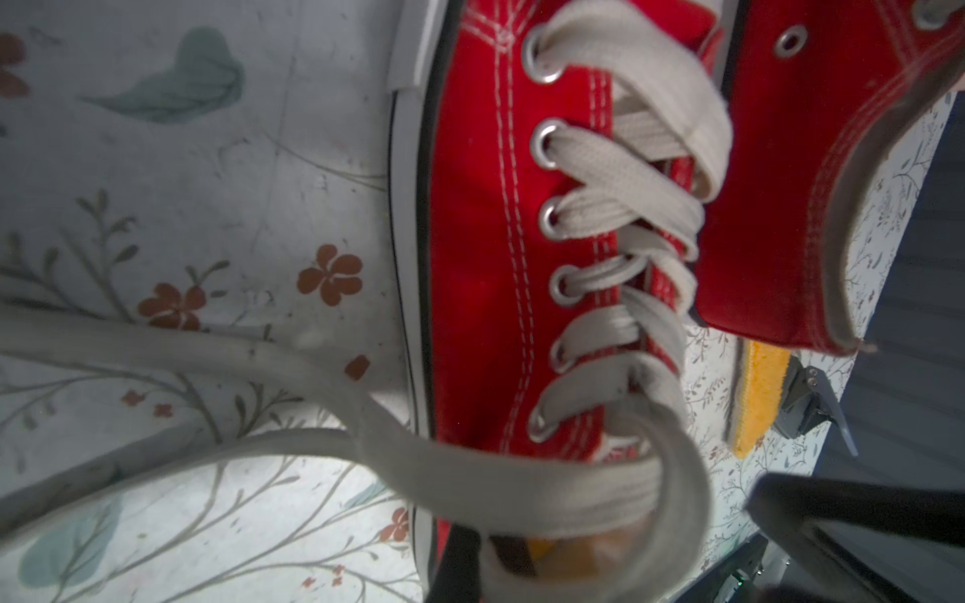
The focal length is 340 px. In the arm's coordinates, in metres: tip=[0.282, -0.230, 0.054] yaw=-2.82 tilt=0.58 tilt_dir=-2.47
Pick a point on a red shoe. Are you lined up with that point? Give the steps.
Red shoe: pixel (842, 70)
Where the gripper would land: (428, 420)
Error right in the image: about 0.116 m
Error up in the image: about 0.110 m
Image right, in the arm's axes = (cos(yaw), sin(yaw)) = (cos(-2.82), sin(-2.82)) = (-0.949, -0.316)
Image up, in the arm's axes = (-sin(yaw), cos(yaw)) = (0.316, -0.949)
Move = error right * image right + error up * image up = 0.116 * (-0.949, -0.316) + 0.110 * (0.316, -0.949) = (-0.075, -0.141) m
Goal = tip + move = (0.282, -0.230) + (-0.075, -0.141) = (0.207, -0.371) m
Length of the move = sqrt((-0.075)^2 + (-0.141)^2) = 0.160 m
Lined up (within 0.02 m)? 0.160 >= 0.02, so no
